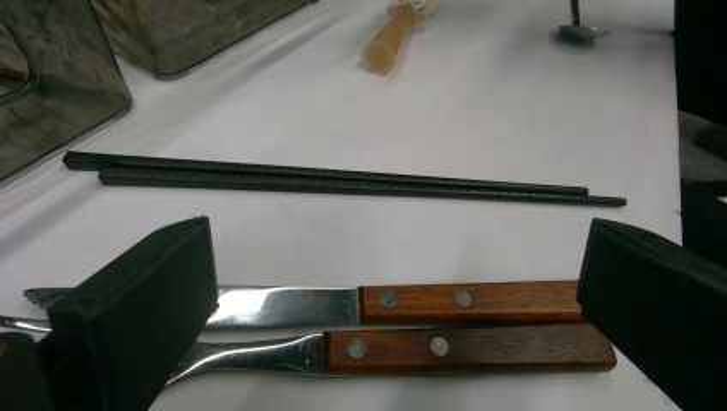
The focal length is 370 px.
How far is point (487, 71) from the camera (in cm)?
25.1
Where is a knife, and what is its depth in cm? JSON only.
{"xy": [528, 302], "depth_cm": 13.1}
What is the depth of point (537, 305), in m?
0.131
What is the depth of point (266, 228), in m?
0.151
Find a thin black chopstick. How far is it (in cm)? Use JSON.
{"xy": [91, 161], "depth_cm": 15.8}
